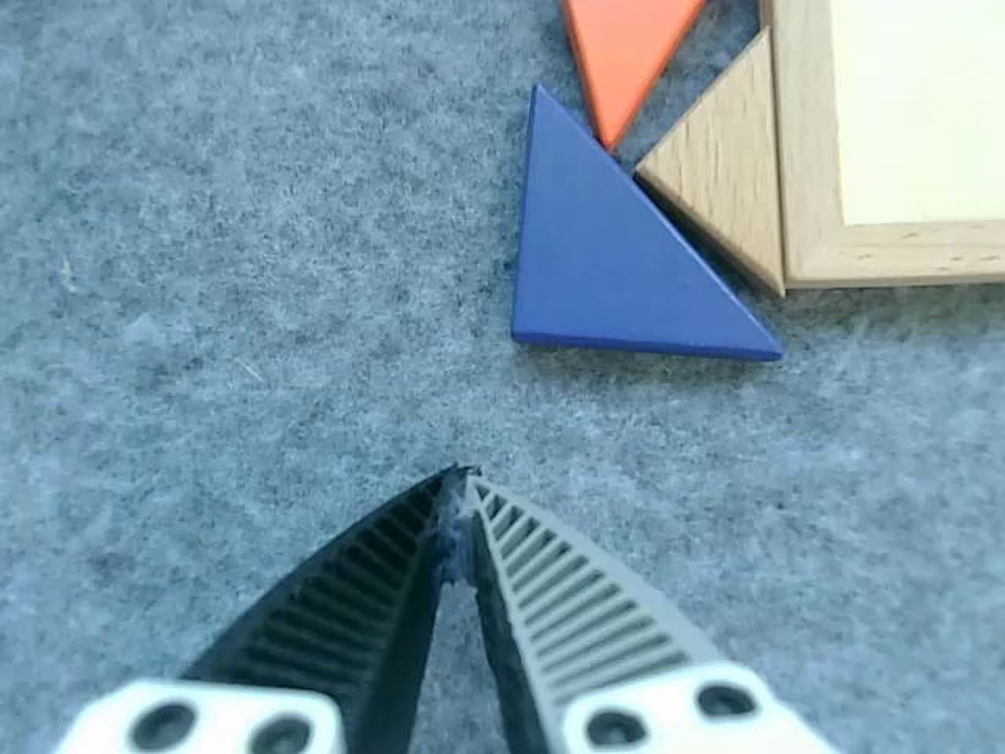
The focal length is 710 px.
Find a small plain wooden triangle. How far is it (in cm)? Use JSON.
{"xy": [713, 165], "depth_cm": 12.0}
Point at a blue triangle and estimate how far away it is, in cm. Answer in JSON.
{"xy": [608, 275], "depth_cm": 11.9}
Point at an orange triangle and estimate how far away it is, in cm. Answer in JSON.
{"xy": [625, 40], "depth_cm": 12.2}
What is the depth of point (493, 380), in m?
0.131
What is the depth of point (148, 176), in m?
0.138
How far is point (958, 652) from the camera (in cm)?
12.2
